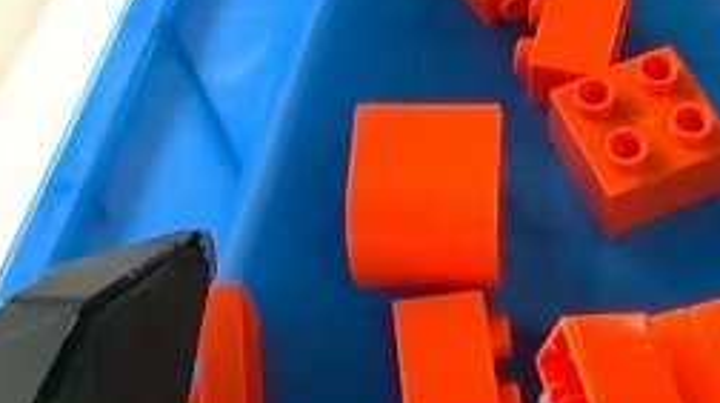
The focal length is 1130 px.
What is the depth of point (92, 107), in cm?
18.5
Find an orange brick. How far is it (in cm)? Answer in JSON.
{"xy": [638, 132], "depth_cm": 22.1}
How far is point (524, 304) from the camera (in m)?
0.223
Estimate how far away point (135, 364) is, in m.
0.083
